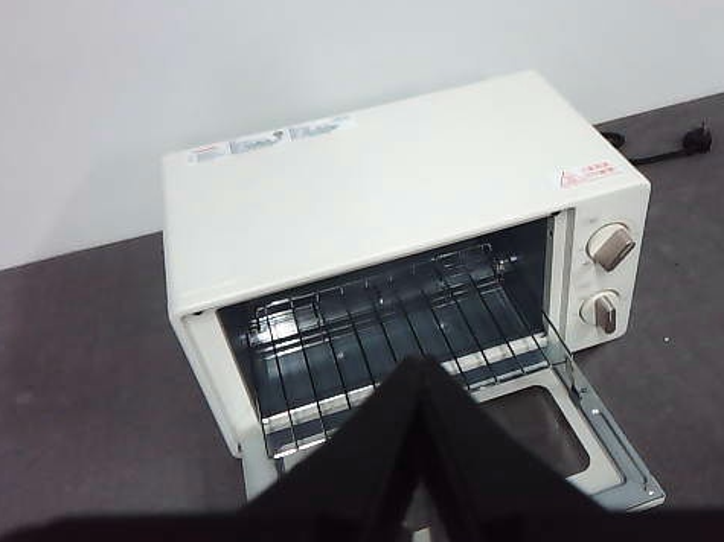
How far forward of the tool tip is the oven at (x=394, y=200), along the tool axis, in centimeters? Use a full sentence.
The oven at (x=394, y=200) lies ahead of the gripper tips, along the gripper axis, by 39.9 cm.
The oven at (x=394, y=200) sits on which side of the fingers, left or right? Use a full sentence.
To center on the oven at (x=394, y=200), the arm must translate left.
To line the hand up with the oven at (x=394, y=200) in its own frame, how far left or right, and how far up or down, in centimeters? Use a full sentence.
The in-plane displacement from the gripper axis to the oven at (x=394, y=200) amounts to 2.0 cm to the left and 8.4 cm down.
